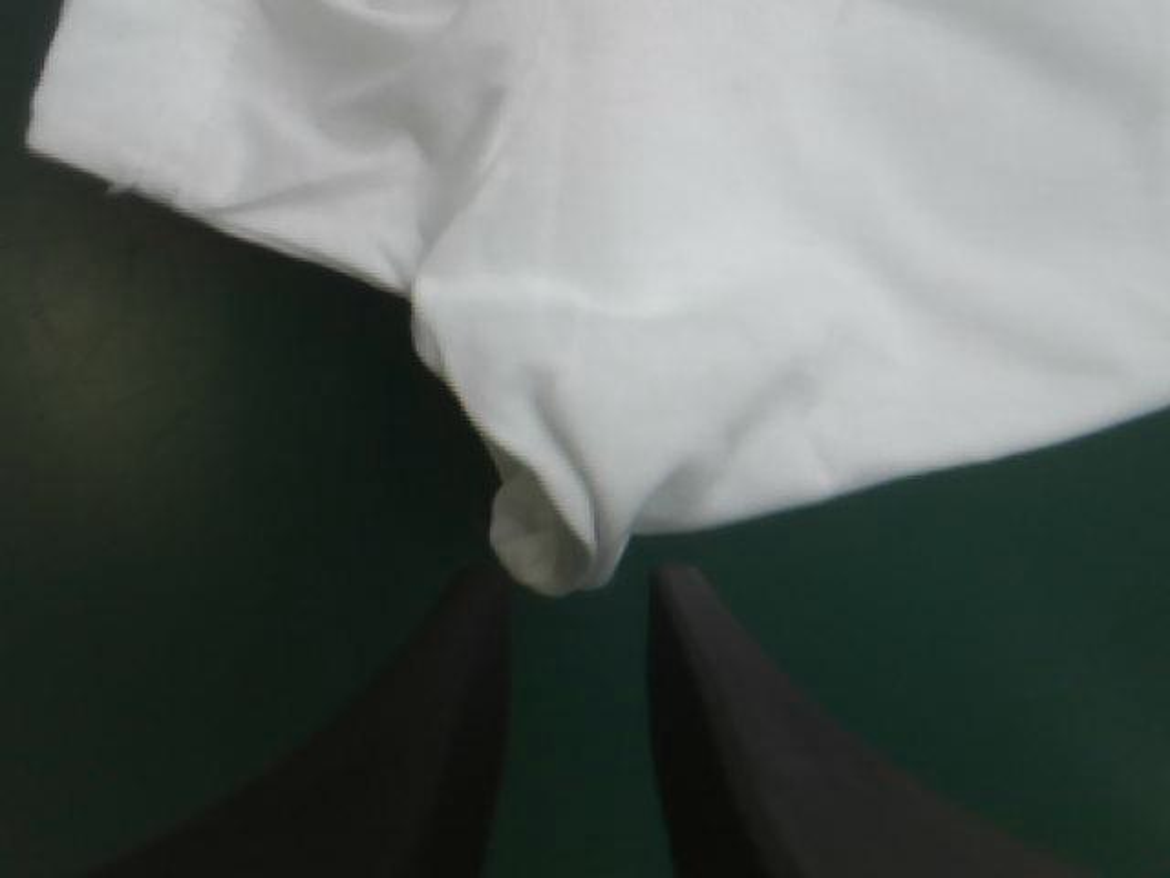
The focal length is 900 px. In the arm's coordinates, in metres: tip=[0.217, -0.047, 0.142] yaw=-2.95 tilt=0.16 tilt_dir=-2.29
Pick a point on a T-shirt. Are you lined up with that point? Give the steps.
T-shirt: pixel (547, 533)
Going straight down, the gripper lands at: (553, 504)
Offset right in the image ≈ -0.001 m
Offset up in the image ≈ -0.008 m
Image right, in the arm's axes = (cos(yaw), sin(yaw)) = (cos(-2.95), sin(-2.95)) = (-0.982, -0.190)
Image up, in the arm's axes = (-sin(yaw), cos(yaw)) = (0.190, -0.982)
Move = offset right × image right + offset up × image up = -0.001 × (-0.982, -0.190) + (-0.008) × (0.190, -0.982) = (-0.001, 0.008) m
Goal = tip + move = (0.217, -0.047) + (-0.001, 0.008) = (0.216, -0.039) m
Length of the move = √((-0.001)² + 0.008²) = 0.008 m
Lined up (within 0.02 m)? 0.008 < 0.02, so yes
